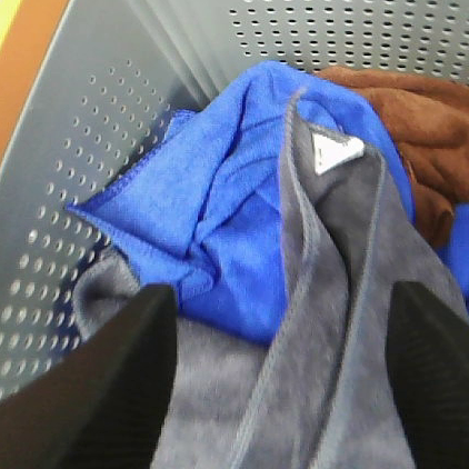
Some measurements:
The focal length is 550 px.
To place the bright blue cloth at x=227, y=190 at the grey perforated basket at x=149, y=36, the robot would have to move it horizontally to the left in the image.
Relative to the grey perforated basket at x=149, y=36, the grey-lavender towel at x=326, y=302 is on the right in the image.
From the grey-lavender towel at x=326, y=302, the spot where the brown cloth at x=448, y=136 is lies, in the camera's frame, 0.077 meters right, 0.074 meters up and 0.092 meters forward.
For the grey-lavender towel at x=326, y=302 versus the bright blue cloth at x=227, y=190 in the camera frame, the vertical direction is down.
